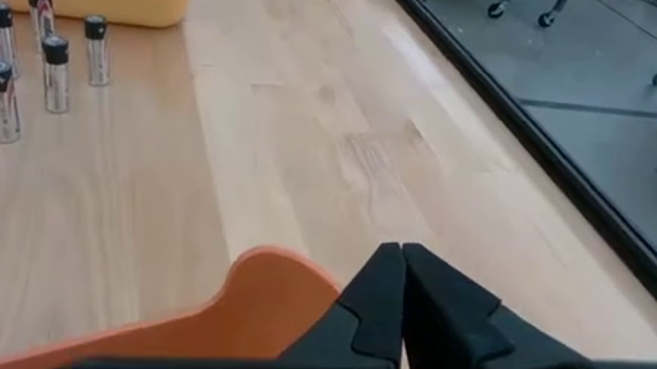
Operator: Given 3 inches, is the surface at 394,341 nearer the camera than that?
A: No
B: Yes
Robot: B
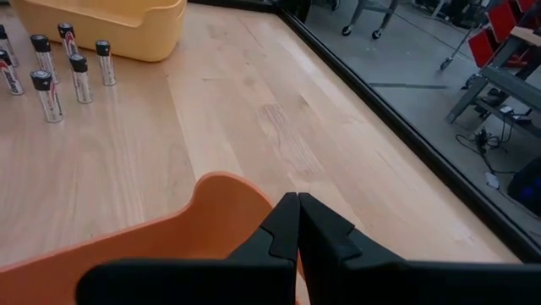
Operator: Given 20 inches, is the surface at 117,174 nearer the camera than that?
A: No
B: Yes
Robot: B
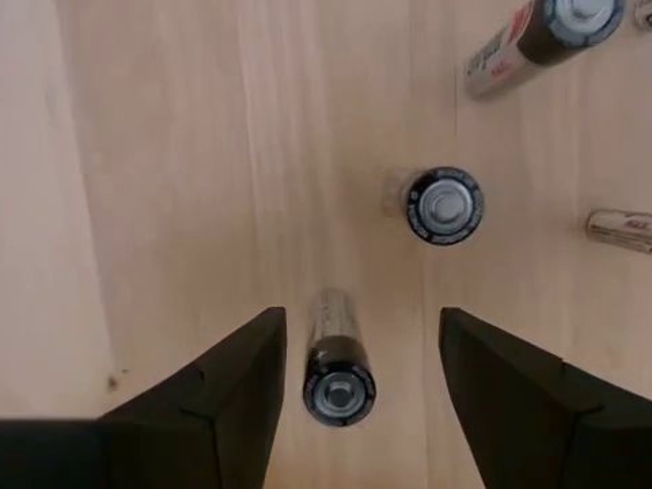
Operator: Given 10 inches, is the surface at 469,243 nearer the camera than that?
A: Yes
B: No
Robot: A
